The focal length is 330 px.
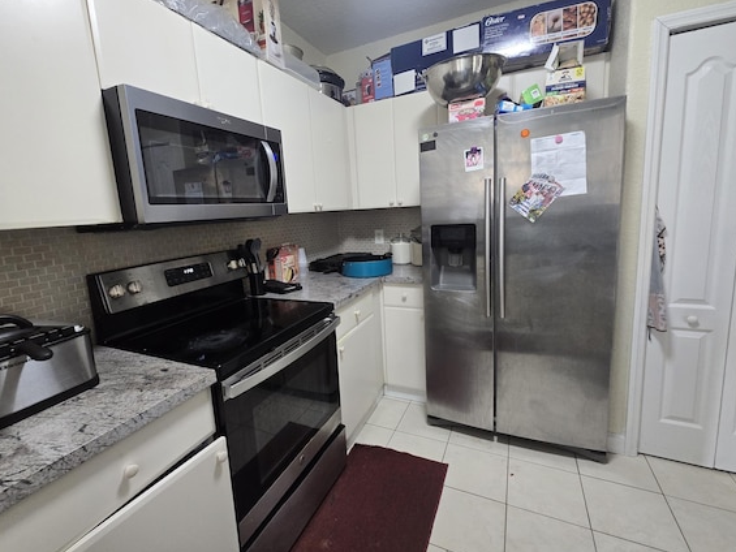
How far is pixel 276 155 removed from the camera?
146 centimetres

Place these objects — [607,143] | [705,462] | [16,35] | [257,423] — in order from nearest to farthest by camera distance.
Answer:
[16,35] < [257,423] < [607,143] < [705,462]

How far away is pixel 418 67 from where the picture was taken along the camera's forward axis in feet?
6.79

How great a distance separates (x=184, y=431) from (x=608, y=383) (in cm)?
177

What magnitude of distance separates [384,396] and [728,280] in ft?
6.11

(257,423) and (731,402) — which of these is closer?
(257,423)

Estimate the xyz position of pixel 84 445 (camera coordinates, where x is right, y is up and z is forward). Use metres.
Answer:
(-0.55, -0.33, 0.63)

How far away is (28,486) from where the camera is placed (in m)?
0.55

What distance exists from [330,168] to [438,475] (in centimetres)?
182

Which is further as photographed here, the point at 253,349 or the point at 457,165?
the point at 457,165

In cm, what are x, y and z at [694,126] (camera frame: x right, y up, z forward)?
(136, 63, 143)

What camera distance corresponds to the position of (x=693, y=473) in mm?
1652

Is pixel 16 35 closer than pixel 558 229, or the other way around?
pixel 16 35

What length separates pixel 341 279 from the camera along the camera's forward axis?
2.07 metres

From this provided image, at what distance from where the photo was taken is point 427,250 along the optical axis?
5.90 feet

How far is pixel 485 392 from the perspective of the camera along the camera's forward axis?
6.04 ft

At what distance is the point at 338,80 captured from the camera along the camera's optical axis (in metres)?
2.22

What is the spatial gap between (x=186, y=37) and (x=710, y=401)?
8.83ft

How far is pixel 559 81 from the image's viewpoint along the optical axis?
5.19 ft

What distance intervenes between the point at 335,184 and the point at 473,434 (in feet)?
5.69

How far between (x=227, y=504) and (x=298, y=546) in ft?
1.79

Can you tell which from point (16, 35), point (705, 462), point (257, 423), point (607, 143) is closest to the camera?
point (16, 35)

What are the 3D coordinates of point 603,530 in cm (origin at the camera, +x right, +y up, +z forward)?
(92, -100, 139)
